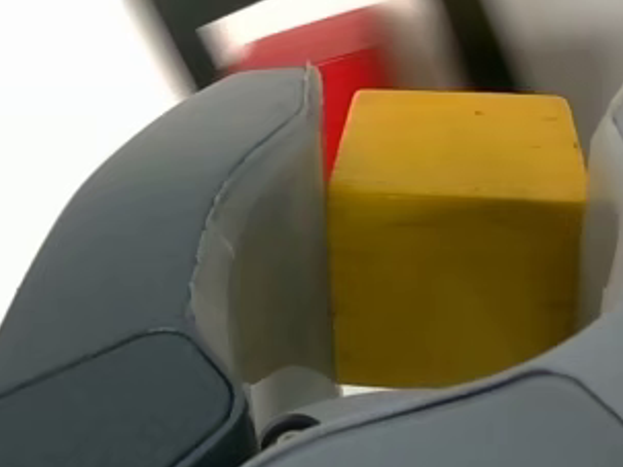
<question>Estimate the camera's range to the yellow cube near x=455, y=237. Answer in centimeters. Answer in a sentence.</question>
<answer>The yellow cube near x=455, y=237 has a depth from the camera of 11.7 centimeters.</answer>
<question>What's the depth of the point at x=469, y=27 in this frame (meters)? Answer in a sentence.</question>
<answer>The point at x=469, y=27 is at a depth of 0.226 meters.</answer>
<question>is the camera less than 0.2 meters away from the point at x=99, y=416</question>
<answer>yes</answer>
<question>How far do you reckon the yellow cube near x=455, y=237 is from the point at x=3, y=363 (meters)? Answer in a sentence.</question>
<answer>In the real scene, the yellow cube near x=455, y=237 and the point at x=3, y=363 are separated by 0.065 meters, point to point.</answer>
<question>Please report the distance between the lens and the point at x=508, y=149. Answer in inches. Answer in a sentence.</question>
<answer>Relative to the camera, the point at x=508, y=149 sits at a depth of 4.9 inches.</answer>
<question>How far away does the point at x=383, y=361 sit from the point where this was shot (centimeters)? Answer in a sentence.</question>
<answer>The point at x=383, y=361 is at a depth of 13.1 centimeters.</answer>
